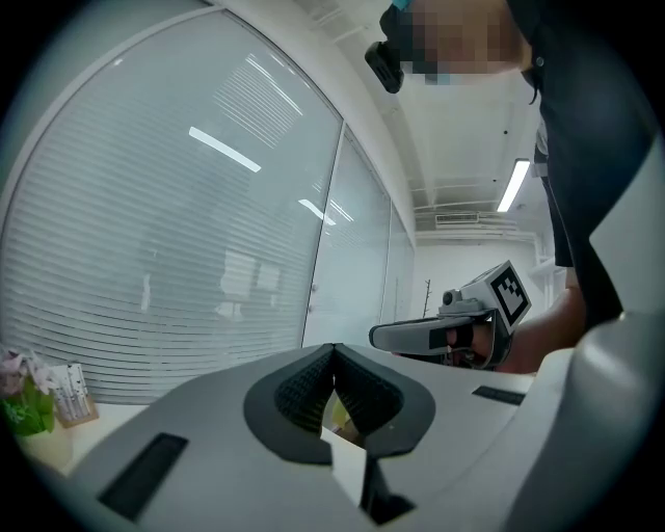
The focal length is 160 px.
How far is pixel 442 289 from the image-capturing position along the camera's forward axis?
2798 mm

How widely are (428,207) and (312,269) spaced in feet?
10.45

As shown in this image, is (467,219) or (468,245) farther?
(468,245)

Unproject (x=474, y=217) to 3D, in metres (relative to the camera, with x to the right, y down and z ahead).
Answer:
(2.803, -0.984, 2.420)

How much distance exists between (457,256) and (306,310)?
11.579 ft

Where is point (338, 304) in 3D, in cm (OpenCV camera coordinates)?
(2.9, 21.6, 87.8)

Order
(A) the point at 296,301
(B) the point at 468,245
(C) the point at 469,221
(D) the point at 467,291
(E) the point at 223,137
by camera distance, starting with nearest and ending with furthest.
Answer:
(D) the point at 467,291, (E) the point at 223,137, (A) the point at 296,301, (C) the point at 469,221, (B) the point at 468,245

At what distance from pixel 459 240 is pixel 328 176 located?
3519mm

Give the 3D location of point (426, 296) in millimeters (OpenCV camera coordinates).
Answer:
(1880, 596, 2865)

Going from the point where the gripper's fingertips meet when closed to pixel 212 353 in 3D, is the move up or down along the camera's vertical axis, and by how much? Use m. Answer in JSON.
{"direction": "down", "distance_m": 0.217}

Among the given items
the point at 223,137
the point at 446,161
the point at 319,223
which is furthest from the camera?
the point at 446,161

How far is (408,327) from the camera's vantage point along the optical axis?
0.492ft

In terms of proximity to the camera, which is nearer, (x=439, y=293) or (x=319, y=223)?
(x=319, y=223)

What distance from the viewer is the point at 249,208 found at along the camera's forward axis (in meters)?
0.47

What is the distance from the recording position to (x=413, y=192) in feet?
9.04

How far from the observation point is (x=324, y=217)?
0.77 m

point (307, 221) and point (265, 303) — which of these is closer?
point (265, 303)

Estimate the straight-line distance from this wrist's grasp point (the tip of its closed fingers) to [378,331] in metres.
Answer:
0.07

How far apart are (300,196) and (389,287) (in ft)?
4.52

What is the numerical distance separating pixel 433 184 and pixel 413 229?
3.059 feet

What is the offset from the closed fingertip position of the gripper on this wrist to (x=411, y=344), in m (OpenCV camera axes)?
(0.074, 0.027, 0.034)

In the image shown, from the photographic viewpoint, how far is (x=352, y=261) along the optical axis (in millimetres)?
996

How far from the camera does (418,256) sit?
126.87 inches

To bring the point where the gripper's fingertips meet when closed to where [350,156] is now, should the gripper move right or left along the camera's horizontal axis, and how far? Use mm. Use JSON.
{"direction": "right", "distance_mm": 115}

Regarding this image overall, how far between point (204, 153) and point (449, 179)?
328.3 cm

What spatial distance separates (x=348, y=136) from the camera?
948 millimetres

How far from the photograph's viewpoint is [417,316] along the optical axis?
111.89 inches
